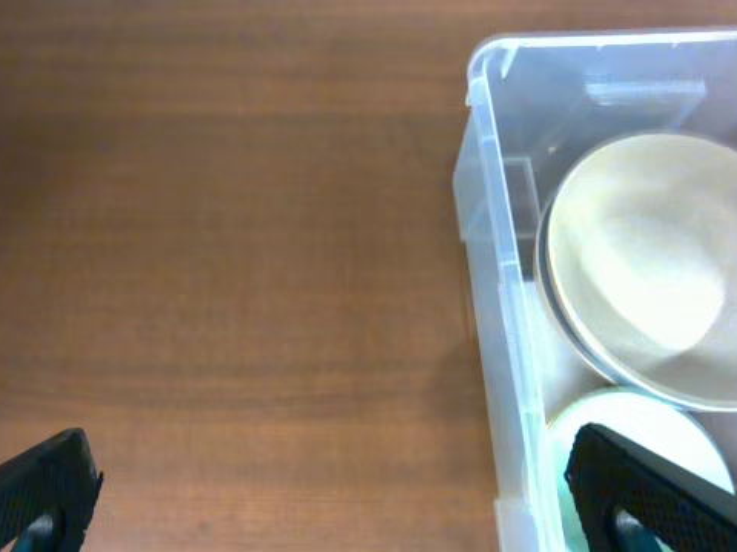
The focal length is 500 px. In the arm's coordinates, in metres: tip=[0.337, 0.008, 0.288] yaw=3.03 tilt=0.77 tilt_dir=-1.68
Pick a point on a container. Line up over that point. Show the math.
Container: at (570, 91)
Spot straight below the gripper: (335, 443)
Error right in the image: about 0.170 m
Error up in the image: about 0.245 m
Image right, in the arm's axes = (cos(yaw), sin(yaw)) = (cos(3.03), sin(3.03)) = (-0.994, 0.111)
Image up, in the arm's axes = (-sin(yaw), cos(yaw)) = (-0.111, -0.994)
Move = error right * image right + error up * image up = 0.170 * (-0.994, 0.111) + 0.245 * (-0.111, -0.994) = (-0.196, -0.225) m
Target = tip + move = (0.337, 0.008) + (-0.196, -0.225) = (0.141, -0.217) m
Distance to move = sqrt((-0.196)^2 + (-0.225)^2) = 0.298 m
Lined up before moving (within 0.02 m)? 0.298 >= 0.02, so no
